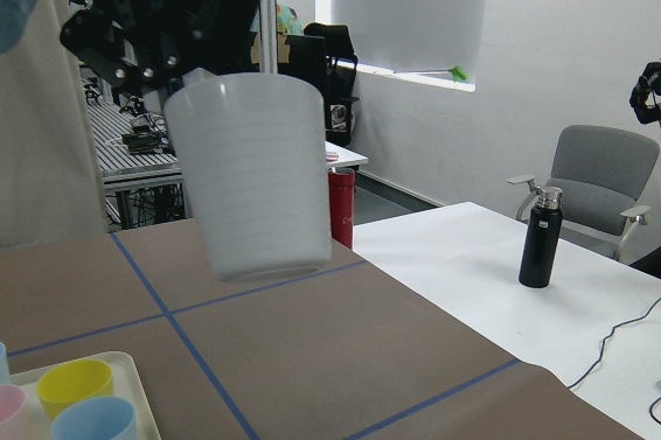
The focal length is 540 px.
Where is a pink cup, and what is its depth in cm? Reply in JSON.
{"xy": [14, 407], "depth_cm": 58.1}
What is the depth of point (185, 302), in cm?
91.9
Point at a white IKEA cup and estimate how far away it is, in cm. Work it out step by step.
Pixel: (245, 131)
Endpoints: (239, 73), (263, 277)
Apparent span = √((263 − 239)² + (277 − 73)²) = 205 px
Physical span ≈ 10.5 cm
Depth = focal length × physical span / apparent span = 540 × 10.5 / 205 = 27.7 cm
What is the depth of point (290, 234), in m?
0.290
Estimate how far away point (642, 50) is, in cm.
235.6
